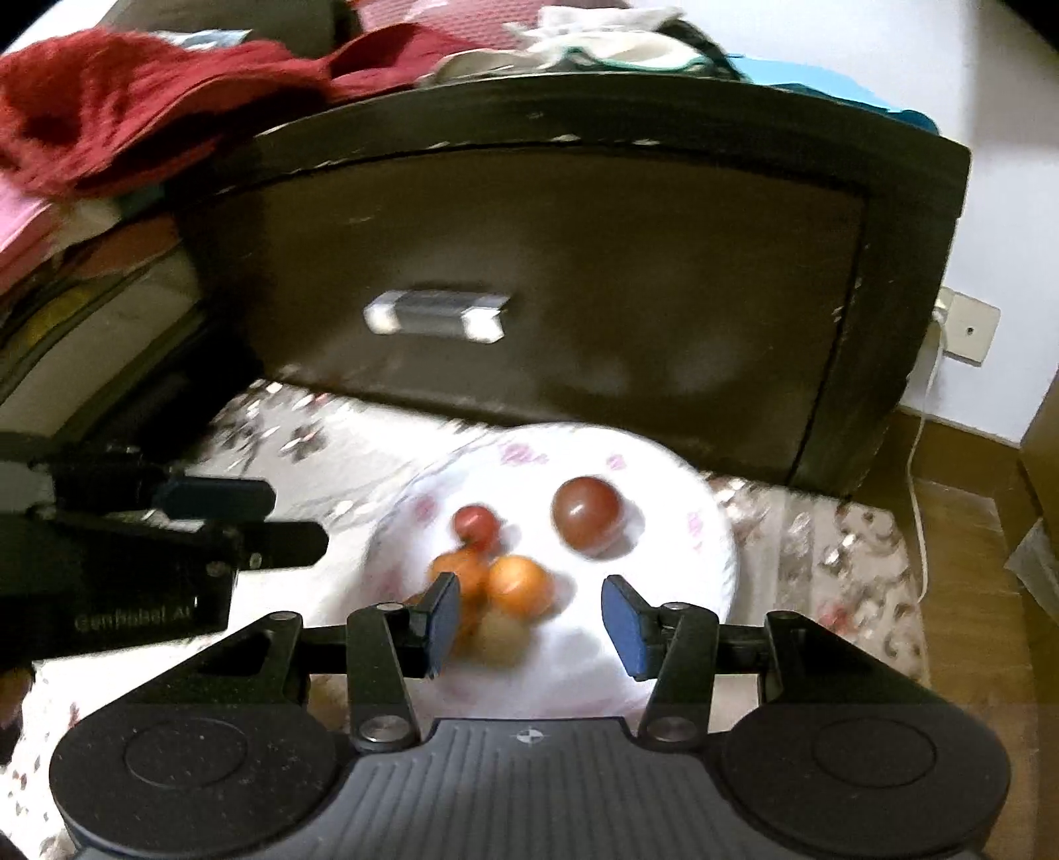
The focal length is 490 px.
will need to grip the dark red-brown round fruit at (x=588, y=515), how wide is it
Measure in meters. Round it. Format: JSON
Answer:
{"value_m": 0.04}
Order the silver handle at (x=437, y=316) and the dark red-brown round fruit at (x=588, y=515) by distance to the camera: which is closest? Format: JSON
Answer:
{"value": "dark red-brown round fruit"}
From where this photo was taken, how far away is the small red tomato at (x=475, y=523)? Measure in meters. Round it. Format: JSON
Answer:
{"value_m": 0.25}
